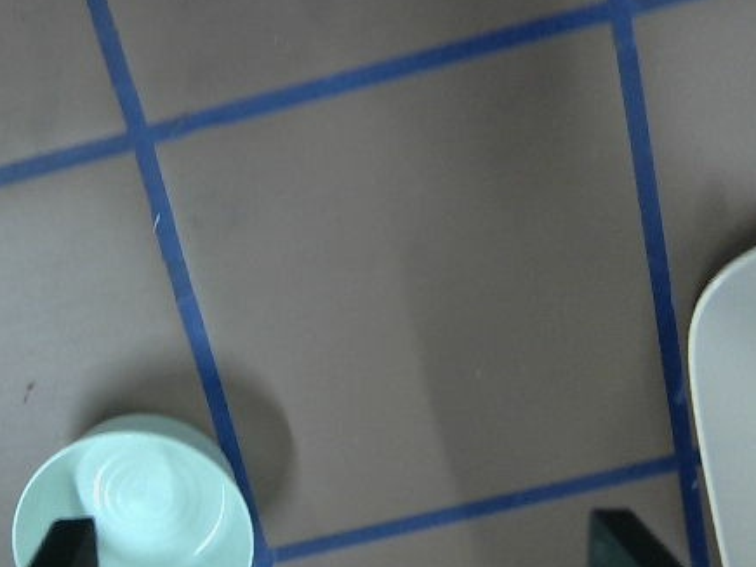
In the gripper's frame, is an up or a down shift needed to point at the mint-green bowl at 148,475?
down
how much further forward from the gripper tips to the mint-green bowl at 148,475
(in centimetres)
26.7 cm
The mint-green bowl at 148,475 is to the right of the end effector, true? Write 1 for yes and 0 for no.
0
